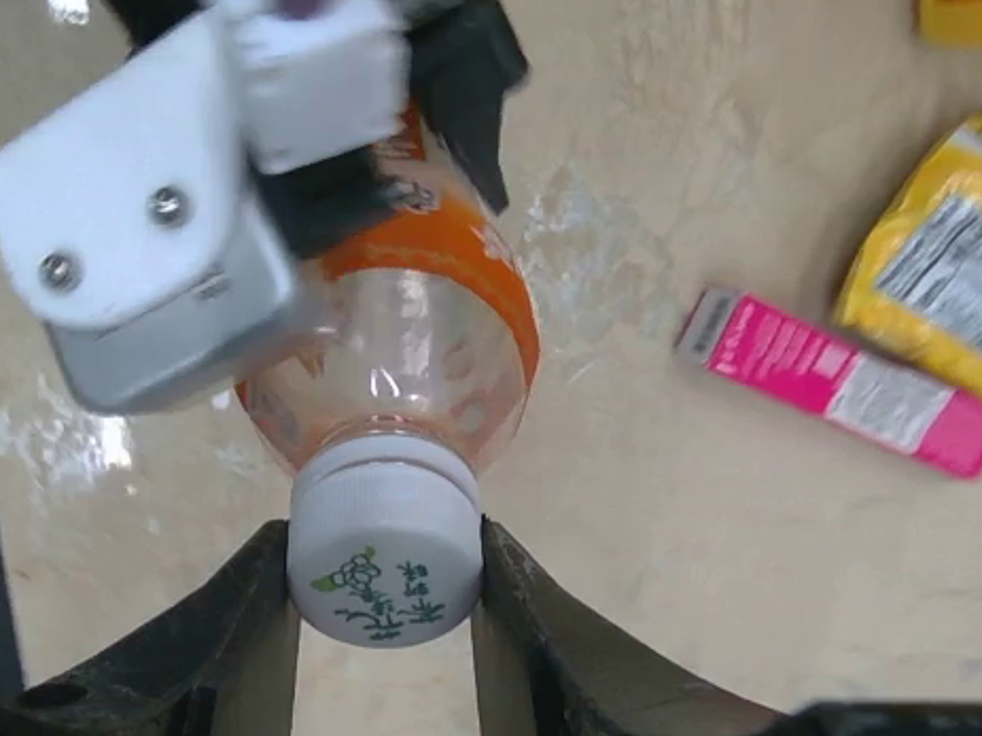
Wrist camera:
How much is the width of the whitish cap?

1.1 inches

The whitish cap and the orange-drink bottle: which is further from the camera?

the orange-drink bottle

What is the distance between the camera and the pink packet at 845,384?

14.9 inches

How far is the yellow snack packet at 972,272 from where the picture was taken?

14.5 inches

